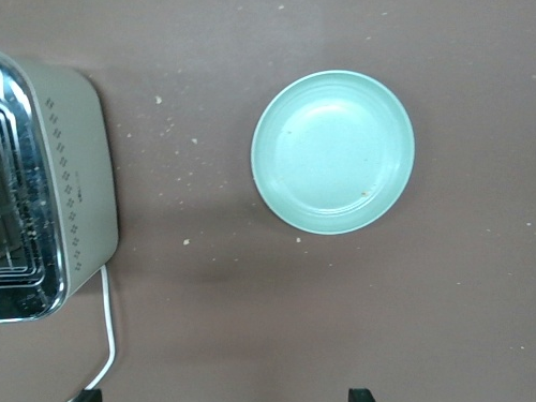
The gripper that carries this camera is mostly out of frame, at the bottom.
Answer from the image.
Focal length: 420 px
Lining the jaws up with the toaster at (69, 172) requires a translation of 0.168 m to the left and 0.107 m up.
Depth-wise, along the approach, the toaster at (69, 172) lies in front of the fingers by 0.245 m.
